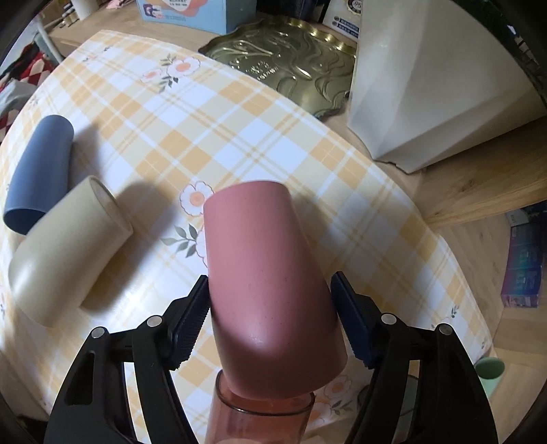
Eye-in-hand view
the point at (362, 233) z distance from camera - 0.166 m
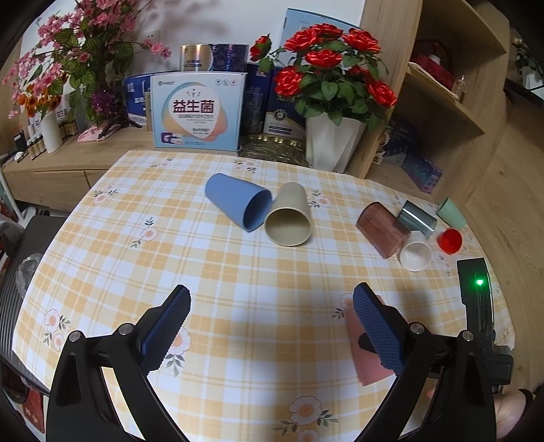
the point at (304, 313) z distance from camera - 0.261 m
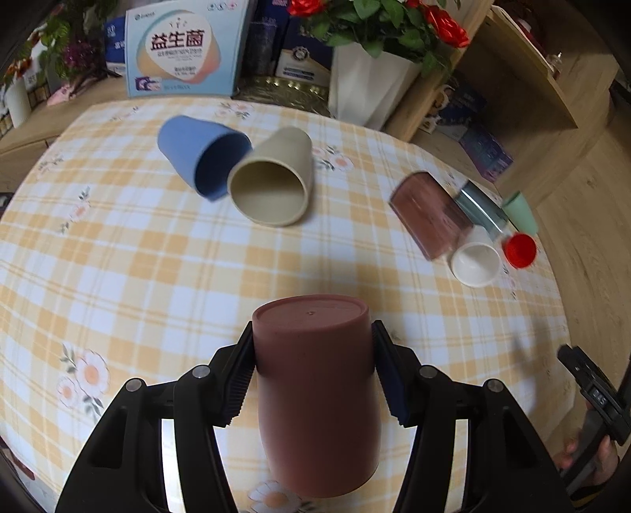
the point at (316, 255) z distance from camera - 0.235 m
